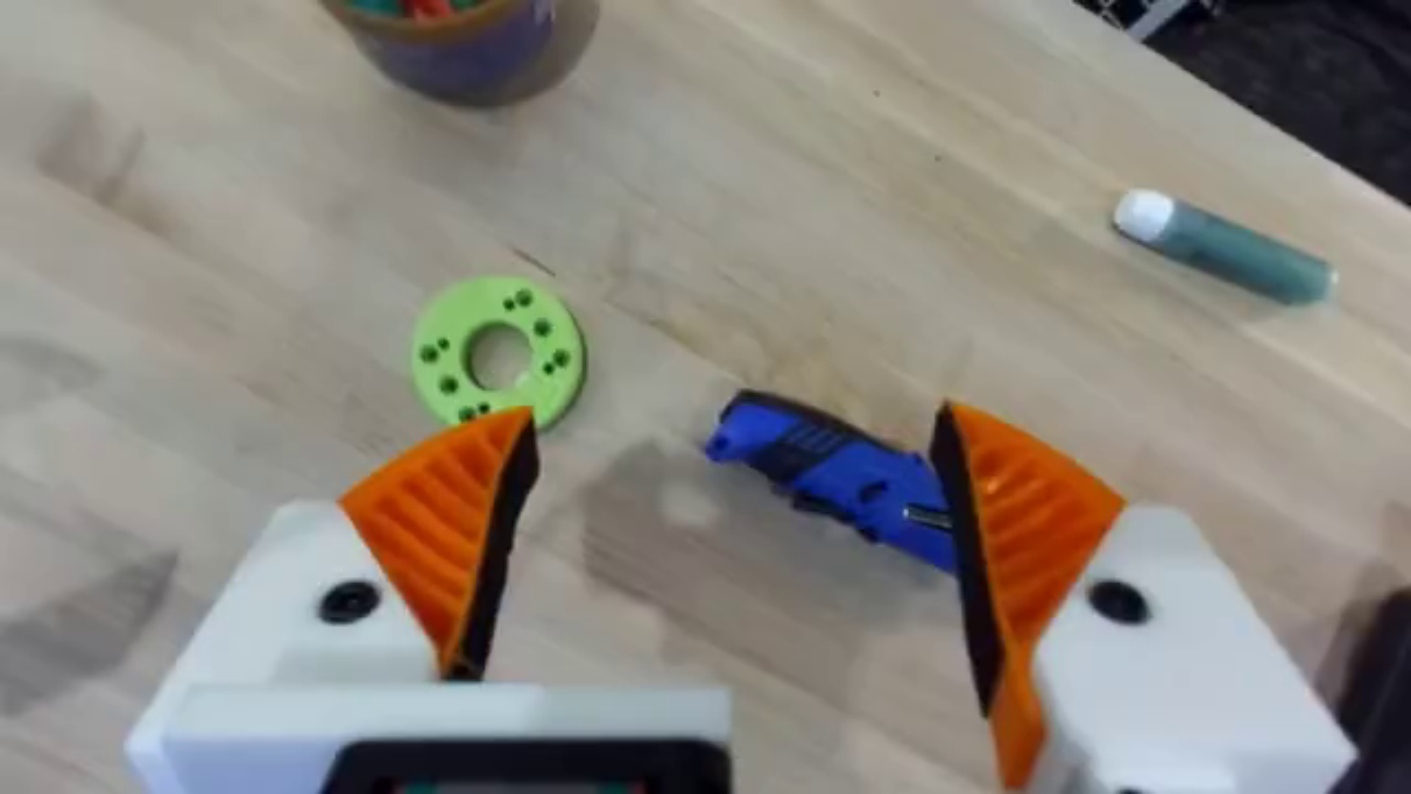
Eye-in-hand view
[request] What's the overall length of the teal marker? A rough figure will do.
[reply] 5 inches
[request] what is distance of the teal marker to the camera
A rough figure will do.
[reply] 19 inches
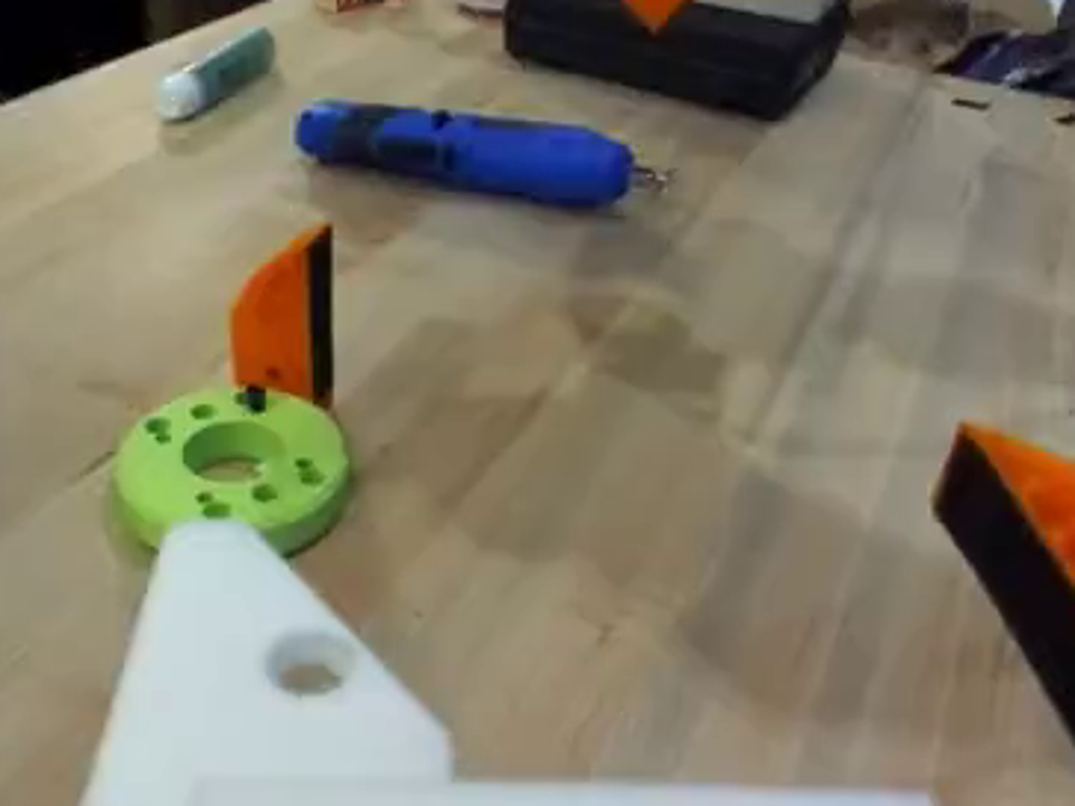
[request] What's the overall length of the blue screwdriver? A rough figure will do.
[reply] 8 inches
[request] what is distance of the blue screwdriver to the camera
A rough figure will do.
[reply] 25 inches
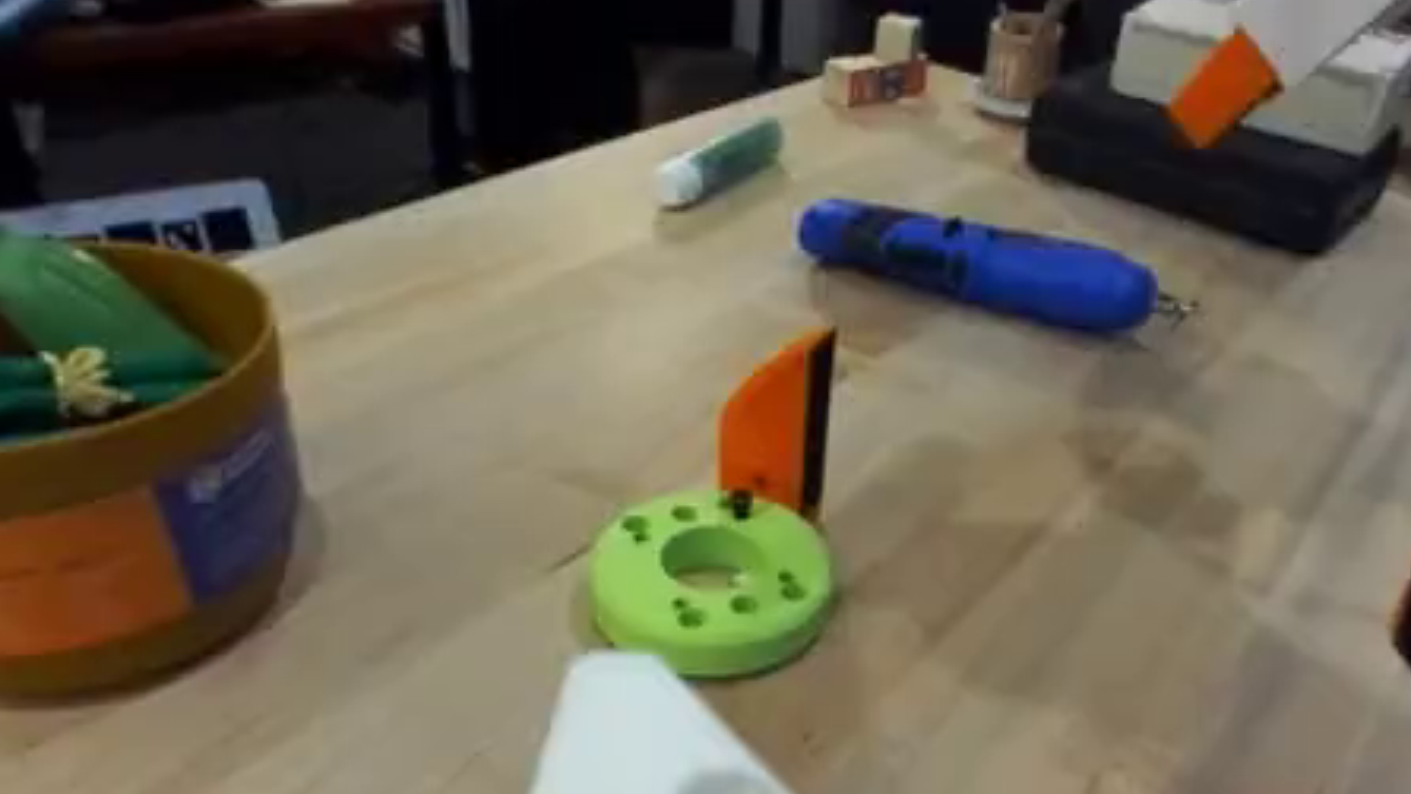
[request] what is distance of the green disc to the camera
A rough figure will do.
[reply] 17 inches
